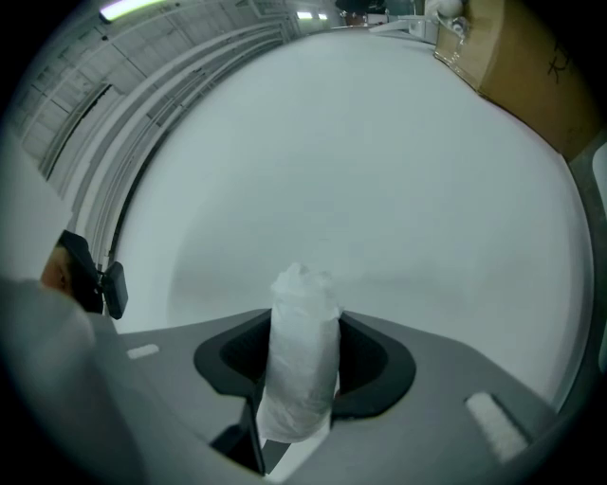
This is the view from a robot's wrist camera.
A string stretched from the point at (254, 303) to the point at (190, 315) would measure 16.6 cm.
The straight-line distance between the point at (238, 124) and the point at (287, 188) is 33.9 cm.
Of the point at (269, 171) and the point at (238, 124), nearest the camera position is the point at (269, 171).
The point at (230, 266) lies at roughly 21.0 cm from the camera.
The point at (342, 225) lies at a distance from the point at (269, 171) of about 16.2 cm.
The point at (254, 303) appears at a camera distance of 18.3 cm.
Measured from the camera, the closer of the point at (287, 188) and the point at (342, 225) is the point at (342, 225).
The range from the camera to the point at (190, 315) is 21.4 cm.
